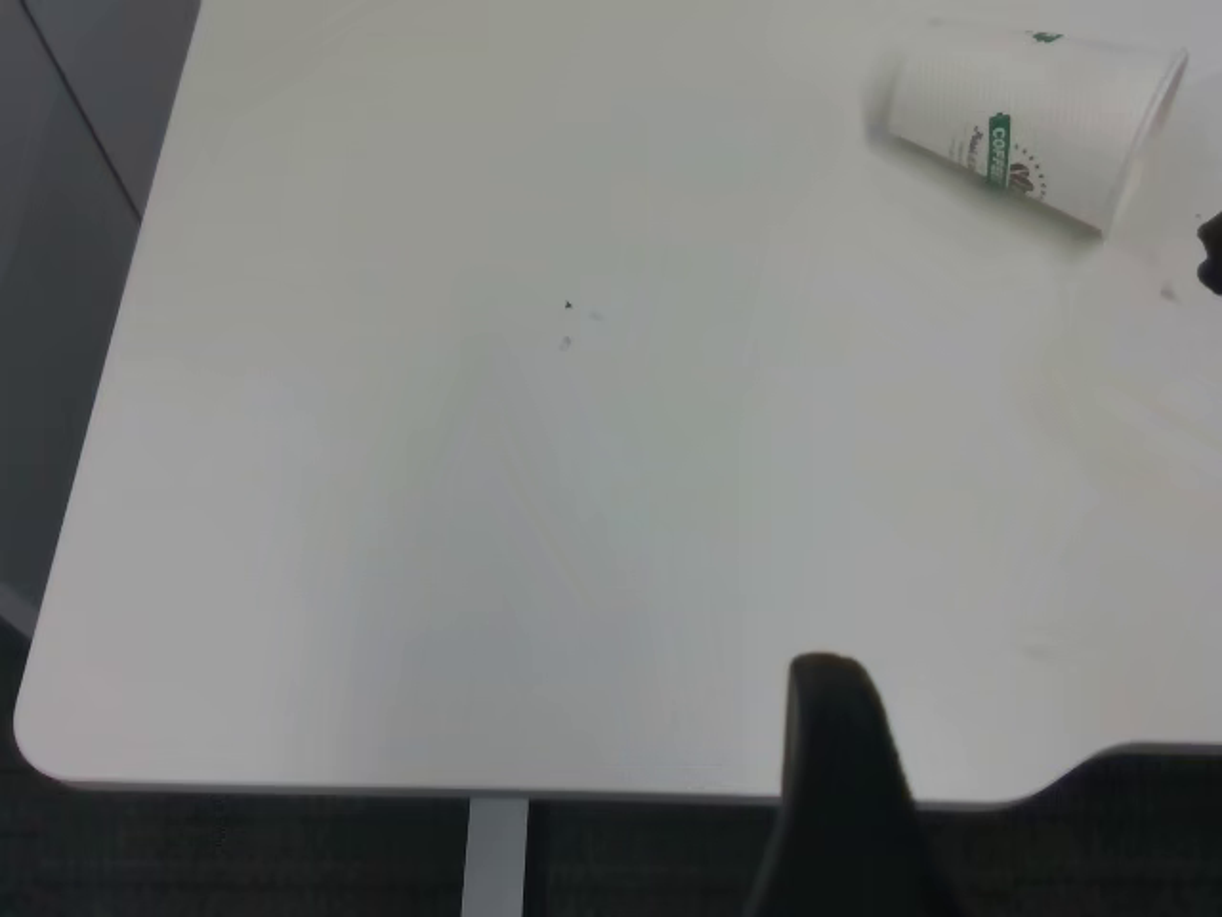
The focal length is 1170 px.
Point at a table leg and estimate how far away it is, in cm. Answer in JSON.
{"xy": [497, 851], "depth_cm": 117.7}
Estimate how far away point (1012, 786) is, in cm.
46.9
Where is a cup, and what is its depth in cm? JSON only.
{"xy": [1028, 123], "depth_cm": 55.4}
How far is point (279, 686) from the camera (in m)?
0.488
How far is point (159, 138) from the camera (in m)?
1.144
